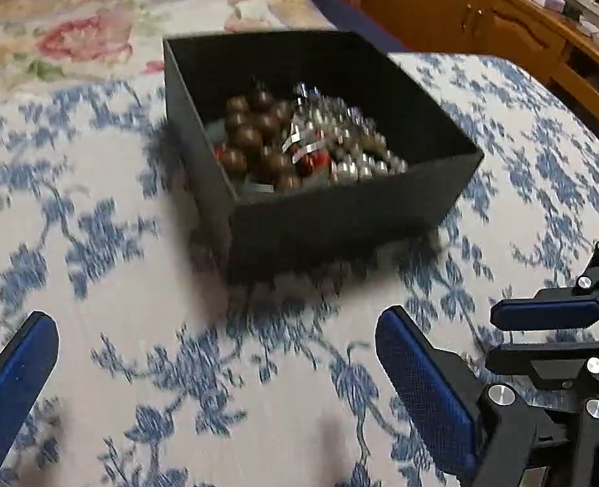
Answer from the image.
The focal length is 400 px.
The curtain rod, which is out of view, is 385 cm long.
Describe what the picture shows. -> A dark box holding brown and silvery beads rests on a white cloth with a blue floral print, with blue-padded gripper fingers in the foreground and wooden furniture in the background.
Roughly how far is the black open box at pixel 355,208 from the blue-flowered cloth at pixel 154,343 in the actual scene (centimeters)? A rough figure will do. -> 10 cm
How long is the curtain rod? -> The curtain rod is 385 cm long.
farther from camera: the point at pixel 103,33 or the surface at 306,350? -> The point at pixel 103,33
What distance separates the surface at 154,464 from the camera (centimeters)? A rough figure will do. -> 12 cm
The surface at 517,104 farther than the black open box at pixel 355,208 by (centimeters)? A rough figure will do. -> 19 cm
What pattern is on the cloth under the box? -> Blue flowers and leaves on white
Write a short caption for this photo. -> An open black box of beads sits on a floral cloth in front of a robotic gripper.
